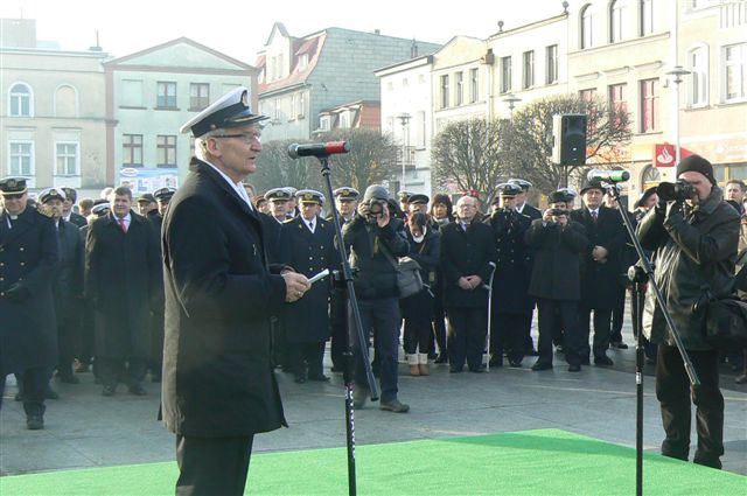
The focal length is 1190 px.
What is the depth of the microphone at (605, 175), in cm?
678.3
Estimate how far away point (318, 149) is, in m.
5.41
